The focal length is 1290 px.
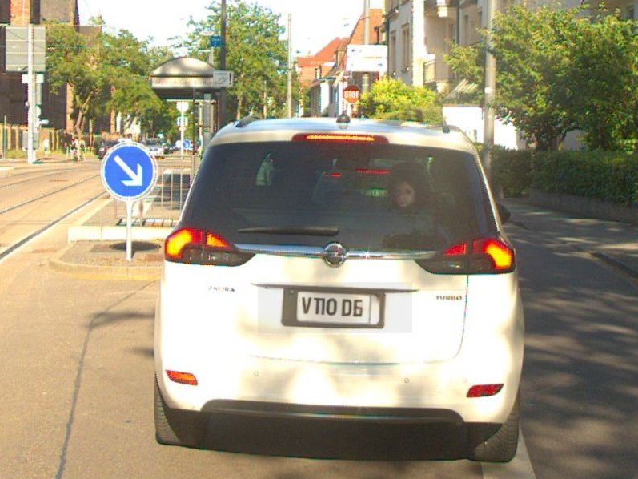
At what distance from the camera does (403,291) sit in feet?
19.1

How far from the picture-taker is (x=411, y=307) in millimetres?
5837

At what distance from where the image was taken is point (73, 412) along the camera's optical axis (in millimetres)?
7320

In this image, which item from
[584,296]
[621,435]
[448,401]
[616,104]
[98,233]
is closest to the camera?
[448,401]

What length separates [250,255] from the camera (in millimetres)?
5947

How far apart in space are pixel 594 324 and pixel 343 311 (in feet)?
20.6

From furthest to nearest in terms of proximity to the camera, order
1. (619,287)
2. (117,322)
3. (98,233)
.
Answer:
(98,233), (619,287), (117,322)

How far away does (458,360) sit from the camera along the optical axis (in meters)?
5.84

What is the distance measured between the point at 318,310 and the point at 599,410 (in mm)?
2629

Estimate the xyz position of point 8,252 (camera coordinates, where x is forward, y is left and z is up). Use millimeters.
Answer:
(17629, 4247, -176)

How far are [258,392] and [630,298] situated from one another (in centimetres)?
872

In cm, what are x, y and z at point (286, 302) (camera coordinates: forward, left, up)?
(591, 15, -27)

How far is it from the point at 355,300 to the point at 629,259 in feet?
39.0

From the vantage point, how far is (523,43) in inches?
1193

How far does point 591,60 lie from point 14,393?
23.3 metres

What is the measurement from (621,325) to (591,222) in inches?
532

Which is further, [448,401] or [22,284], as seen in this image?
[22,284]

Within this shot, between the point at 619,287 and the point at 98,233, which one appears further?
the point at 98,233

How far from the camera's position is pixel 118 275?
1466cm

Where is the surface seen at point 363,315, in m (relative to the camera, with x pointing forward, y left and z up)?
(5.95, -0.20, -0.33)

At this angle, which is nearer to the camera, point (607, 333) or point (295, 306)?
point (295, 306)

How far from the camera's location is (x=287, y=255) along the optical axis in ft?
19.2

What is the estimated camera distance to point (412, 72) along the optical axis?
67.4m
